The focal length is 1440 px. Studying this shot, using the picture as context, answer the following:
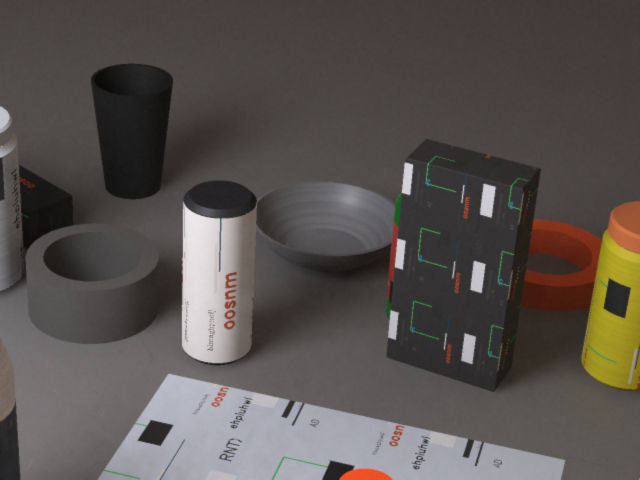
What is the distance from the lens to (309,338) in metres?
1.13

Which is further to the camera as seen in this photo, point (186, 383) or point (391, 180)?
point (391, 180)

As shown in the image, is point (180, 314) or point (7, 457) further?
point (180, 314)

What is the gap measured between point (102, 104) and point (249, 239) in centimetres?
28.3

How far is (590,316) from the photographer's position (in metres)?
1.09

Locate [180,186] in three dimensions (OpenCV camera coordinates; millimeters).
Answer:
(-129, -49, 1335)

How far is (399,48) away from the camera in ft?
5.44

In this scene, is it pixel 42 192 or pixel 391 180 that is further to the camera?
pixel 391 180

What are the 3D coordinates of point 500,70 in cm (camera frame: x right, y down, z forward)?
(20.2, -19.0, 161.8)

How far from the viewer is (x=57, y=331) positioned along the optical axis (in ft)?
3.62

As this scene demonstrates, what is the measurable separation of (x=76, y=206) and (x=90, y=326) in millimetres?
221

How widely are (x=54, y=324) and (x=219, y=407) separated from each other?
0.504 ft

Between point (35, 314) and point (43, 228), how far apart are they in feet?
0.41

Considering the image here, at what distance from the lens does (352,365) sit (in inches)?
43.30

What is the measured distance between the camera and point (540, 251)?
1264mm

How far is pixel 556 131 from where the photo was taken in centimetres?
148.6

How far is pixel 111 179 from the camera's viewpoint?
130.3 centimetres
